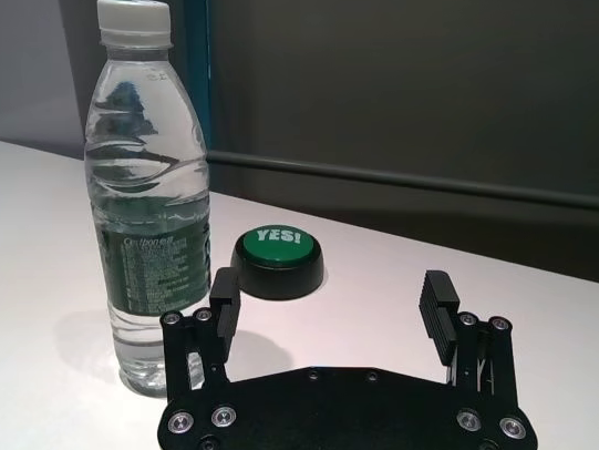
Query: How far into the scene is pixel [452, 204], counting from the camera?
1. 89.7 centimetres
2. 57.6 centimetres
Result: 1. 89.7 centimetres
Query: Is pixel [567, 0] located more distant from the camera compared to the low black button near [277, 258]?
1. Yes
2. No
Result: 1. Yes
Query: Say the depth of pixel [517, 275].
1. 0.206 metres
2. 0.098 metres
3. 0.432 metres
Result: 3. 0.432 metres
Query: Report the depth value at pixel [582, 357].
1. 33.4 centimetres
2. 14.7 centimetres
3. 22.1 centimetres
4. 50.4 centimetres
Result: 1. 33.4 centimetres
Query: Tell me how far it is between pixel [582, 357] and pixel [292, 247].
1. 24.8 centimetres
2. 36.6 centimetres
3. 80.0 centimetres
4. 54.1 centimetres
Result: 1. 24.8 centimetres
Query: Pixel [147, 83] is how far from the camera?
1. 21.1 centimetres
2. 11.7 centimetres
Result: 1. 21.1 centimetres
